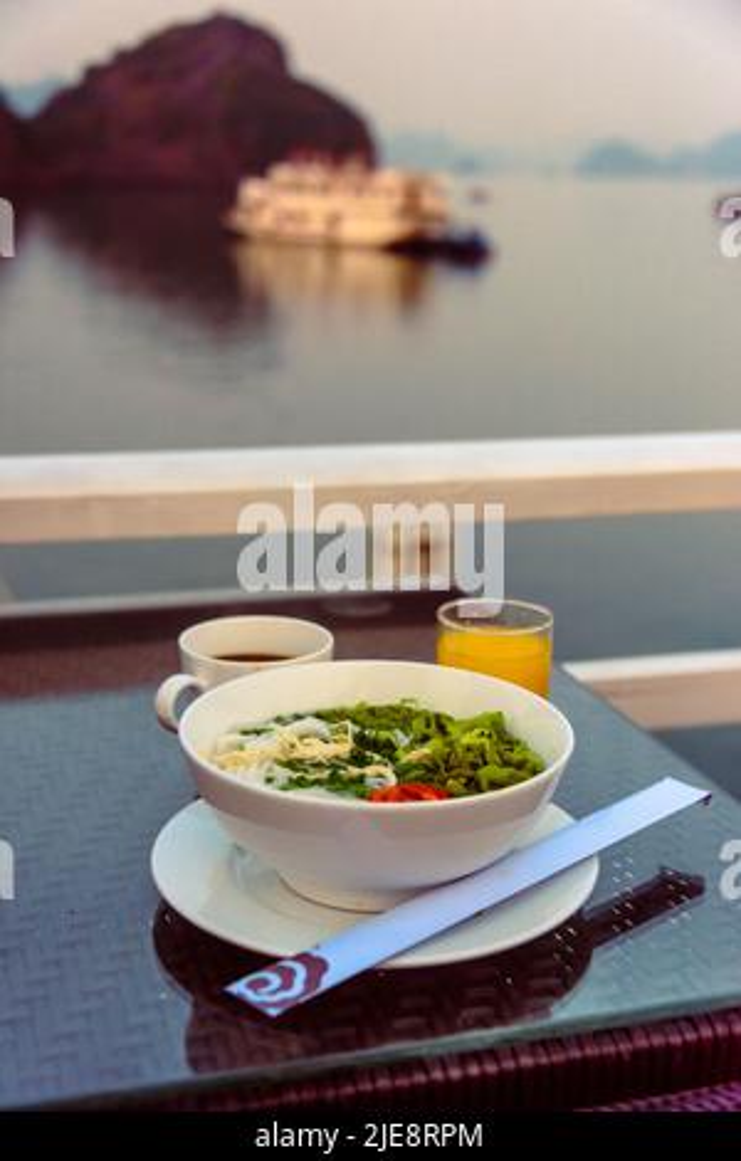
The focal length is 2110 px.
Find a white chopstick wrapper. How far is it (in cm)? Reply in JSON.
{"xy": [455, 902], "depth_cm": 92.0}
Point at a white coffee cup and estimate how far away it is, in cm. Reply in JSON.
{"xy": [233, 643], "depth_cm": 118.5}
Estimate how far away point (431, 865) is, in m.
0.911
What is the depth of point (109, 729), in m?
1.179
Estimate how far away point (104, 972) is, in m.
0.906
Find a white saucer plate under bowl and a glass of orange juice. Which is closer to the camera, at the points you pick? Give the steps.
White saucer plate under bowl: pixel (300, 925), depth ≈ 92.0 cm
Glass of orange juice: pixel (497, 641), depth ≈ 117.6 cm
Compare the depths: 92.0 < 117.6
Closer: white saucer plate under bowl
